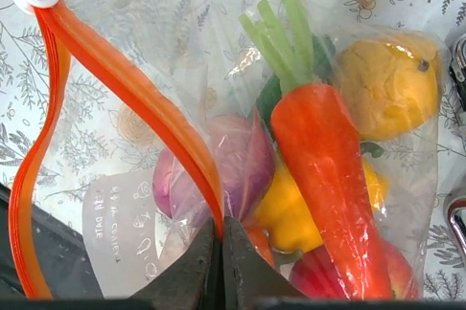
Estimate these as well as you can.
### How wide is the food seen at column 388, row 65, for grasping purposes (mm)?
I'd say 55mm.

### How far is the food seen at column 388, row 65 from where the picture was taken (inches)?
Looks like 8.6in.

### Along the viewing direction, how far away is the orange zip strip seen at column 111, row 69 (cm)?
13.1cm.

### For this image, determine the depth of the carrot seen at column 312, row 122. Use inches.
The depth is 8.2in.

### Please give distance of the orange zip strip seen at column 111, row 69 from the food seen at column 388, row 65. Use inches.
Best guess: 6.0in.

